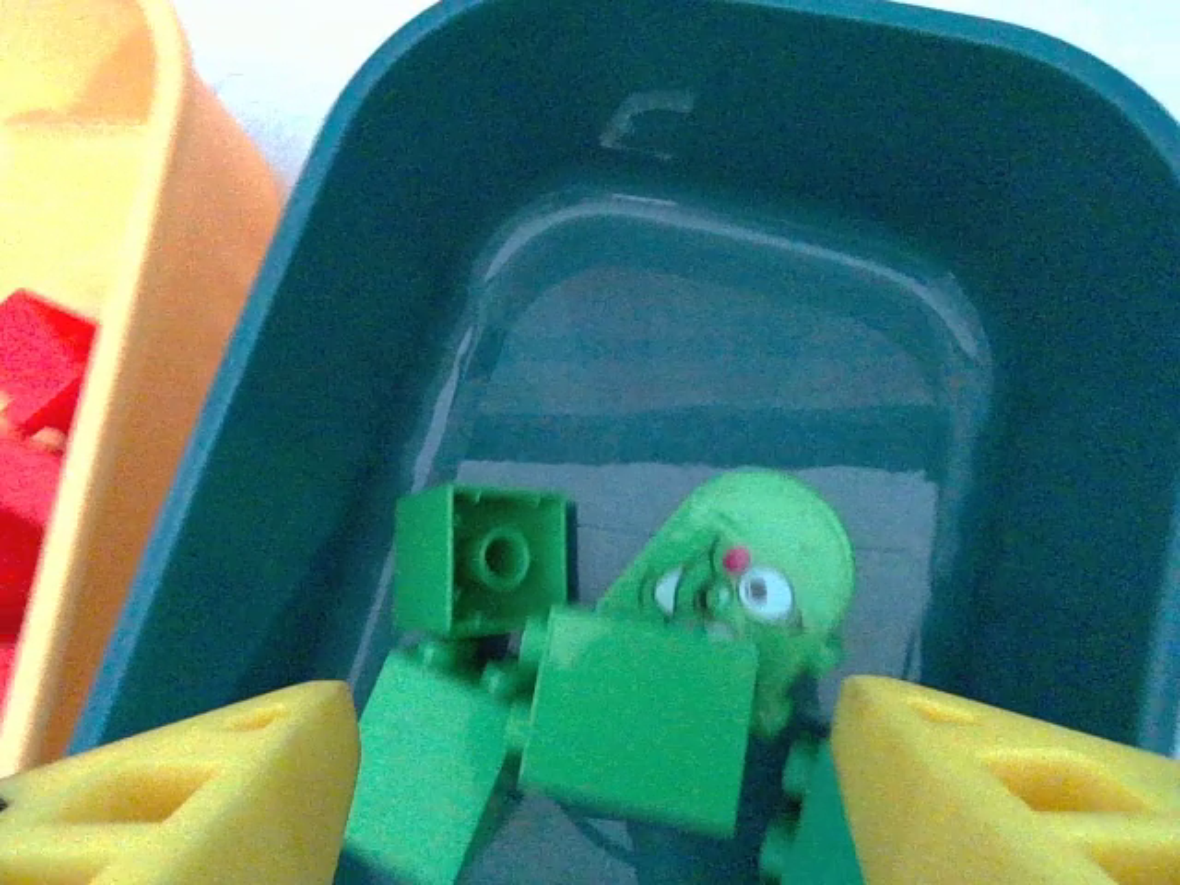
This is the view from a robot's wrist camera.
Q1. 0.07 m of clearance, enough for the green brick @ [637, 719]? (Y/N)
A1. Y

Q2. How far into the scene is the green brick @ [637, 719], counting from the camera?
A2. Somewhere near 13.2 cm.

